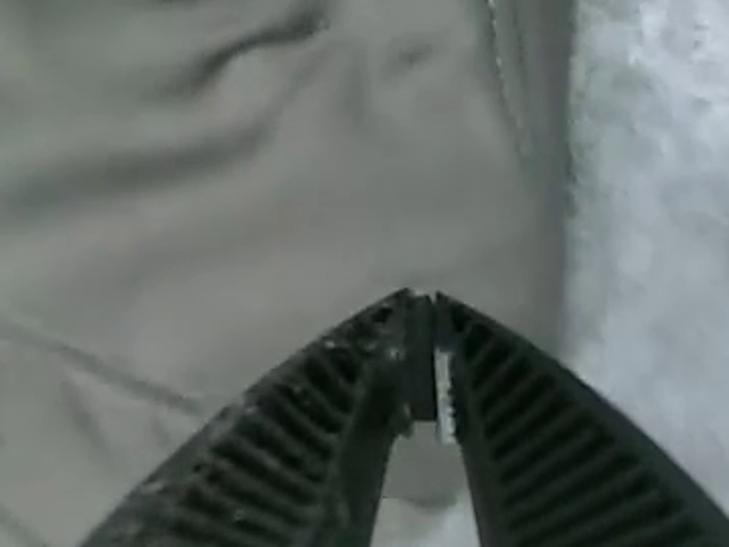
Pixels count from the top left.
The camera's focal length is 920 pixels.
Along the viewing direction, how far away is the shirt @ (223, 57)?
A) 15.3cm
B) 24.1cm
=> A)
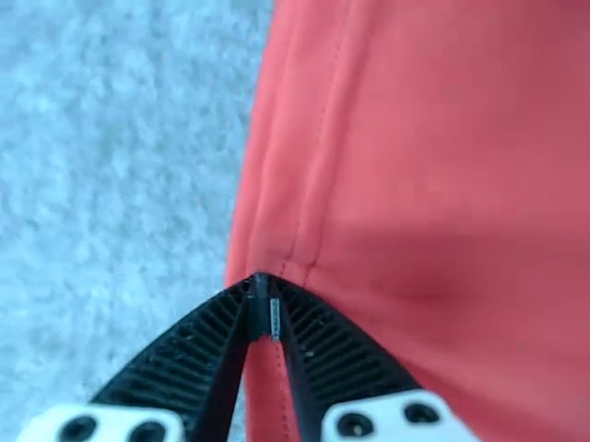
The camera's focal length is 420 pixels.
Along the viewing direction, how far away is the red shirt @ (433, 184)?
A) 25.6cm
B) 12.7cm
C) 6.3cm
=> B)
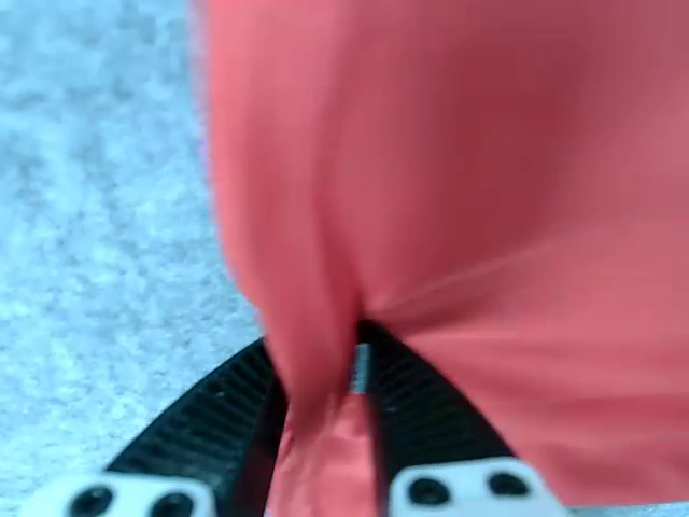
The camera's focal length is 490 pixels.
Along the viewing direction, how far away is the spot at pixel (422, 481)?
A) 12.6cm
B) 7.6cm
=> B)
